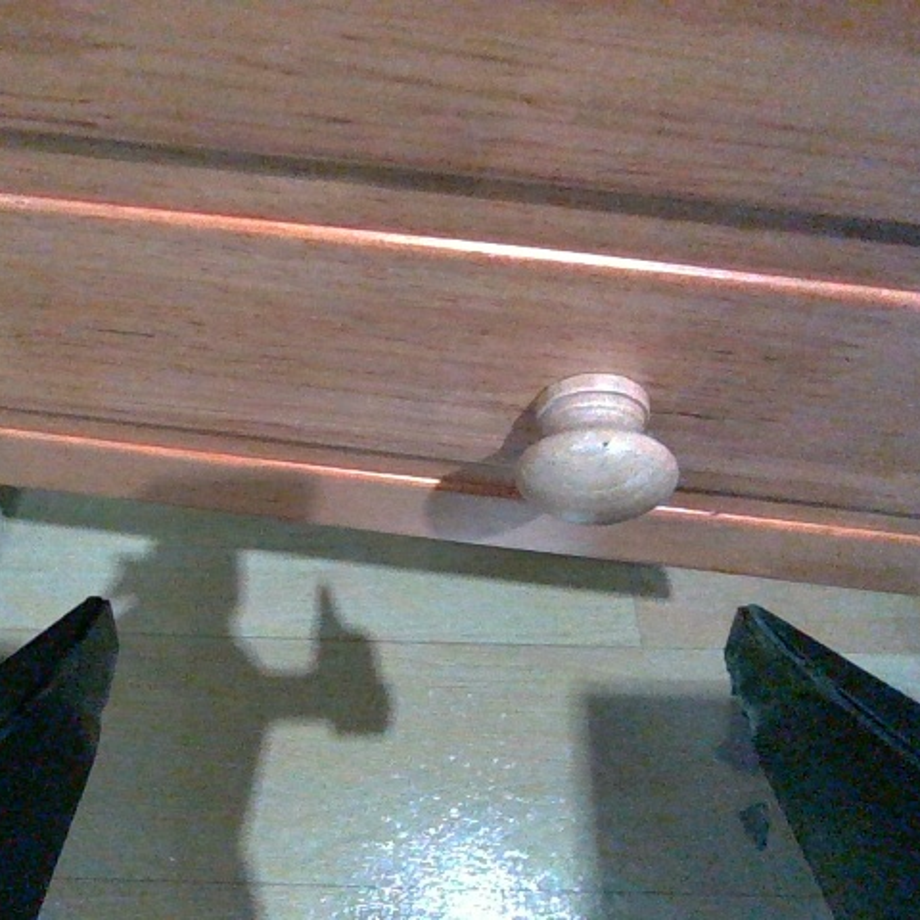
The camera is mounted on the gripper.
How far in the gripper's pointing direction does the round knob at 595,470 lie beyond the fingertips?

0.025 metres.

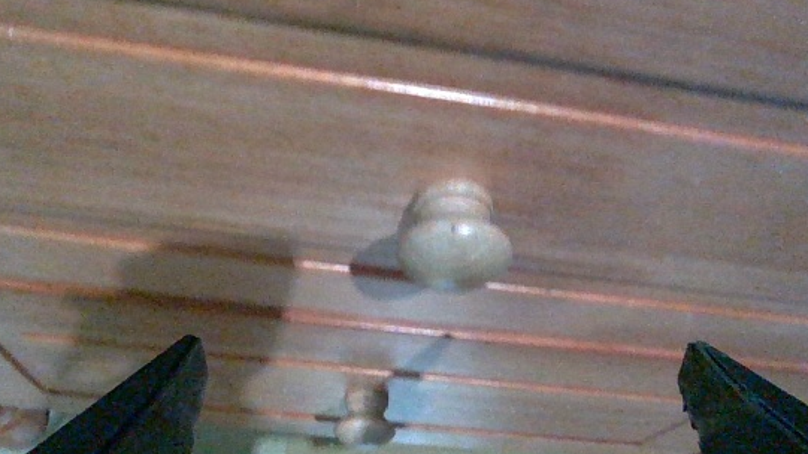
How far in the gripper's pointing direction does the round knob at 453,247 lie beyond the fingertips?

0.025 metres.

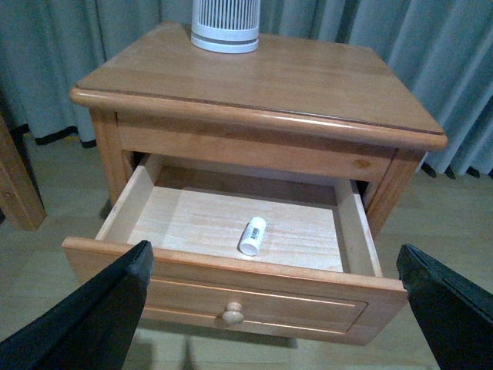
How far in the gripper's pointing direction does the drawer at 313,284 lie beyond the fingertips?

0.149 metres.

